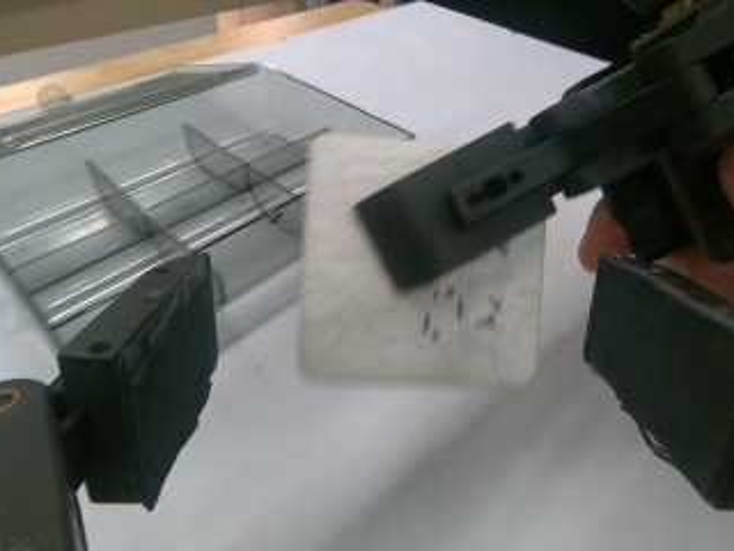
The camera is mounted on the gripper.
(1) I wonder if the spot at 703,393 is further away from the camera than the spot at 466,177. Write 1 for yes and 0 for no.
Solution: 0
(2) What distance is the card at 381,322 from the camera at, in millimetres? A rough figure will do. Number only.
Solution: 110
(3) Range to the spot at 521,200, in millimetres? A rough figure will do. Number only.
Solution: 105
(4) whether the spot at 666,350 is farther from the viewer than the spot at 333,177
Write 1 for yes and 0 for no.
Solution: 0
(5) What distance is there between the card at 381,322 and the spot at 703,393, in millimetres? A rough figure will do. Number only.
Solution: 59
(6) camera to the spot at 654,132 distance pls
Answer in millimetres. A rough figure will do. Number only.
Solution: 91
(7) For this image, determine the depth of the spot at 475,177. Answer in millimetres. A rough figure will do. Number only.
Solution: 104
